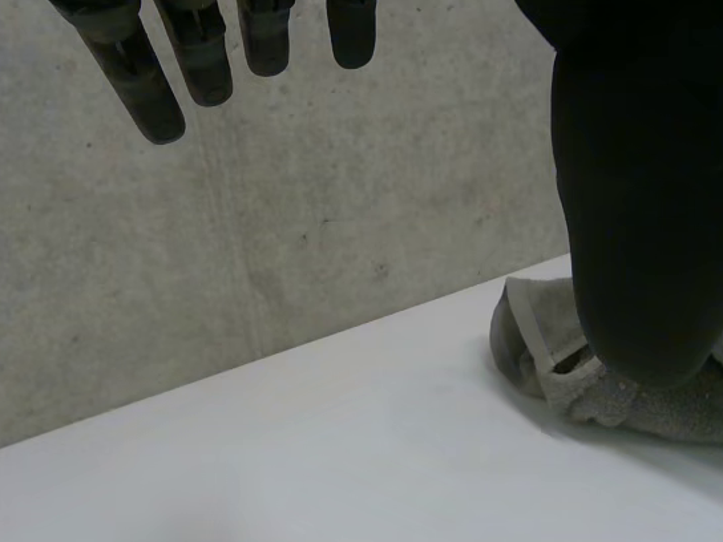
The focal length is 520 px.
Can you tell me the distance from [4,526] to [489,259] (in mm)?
738

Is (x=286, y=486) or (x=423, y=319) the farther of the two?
(x=423, y=319)

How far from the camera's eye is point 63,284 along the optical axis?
24.15 inches

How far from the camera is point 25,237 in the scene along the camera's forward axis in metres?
0.589

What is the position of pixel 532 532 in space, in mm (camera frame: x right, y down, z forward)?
(116, 177, 350)

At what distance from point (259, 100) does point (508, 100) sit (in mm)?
430

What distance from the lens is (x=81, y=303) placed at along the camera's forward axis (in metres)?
0.625

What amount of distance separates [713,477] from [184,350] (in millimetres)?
585

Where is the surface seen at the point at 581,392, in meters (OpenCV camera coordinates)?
(0.177, 0.098, 0.416)

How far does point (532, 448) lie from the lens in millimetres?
438

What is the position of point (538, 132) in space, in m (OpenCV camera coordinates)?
(0.314, -0.246, 0.912)

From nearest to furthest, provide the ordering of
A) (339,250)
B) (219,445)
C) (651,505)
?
(651,505), (219,445), (339,250)

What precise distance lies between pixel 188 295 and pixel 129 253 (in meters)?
0.089

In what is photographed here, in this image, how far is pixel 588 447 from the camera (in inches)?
16.80

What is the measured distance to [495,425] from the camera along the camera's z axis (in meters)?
0.479

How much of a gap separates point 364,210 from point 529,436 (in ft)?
1.397

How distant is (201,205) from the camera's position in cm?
67.1

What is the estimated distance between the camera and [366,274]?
798 mm

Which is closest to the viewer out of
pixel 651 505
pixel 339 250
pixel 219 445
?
pixel 651 505

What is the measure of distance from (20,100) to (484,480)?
603 mm

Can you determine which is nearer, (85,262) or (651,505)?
(651,505)

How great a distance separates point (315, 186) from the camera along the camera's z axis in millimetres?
738

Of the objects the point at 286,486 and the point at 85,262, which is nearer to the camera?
the point at 286,486
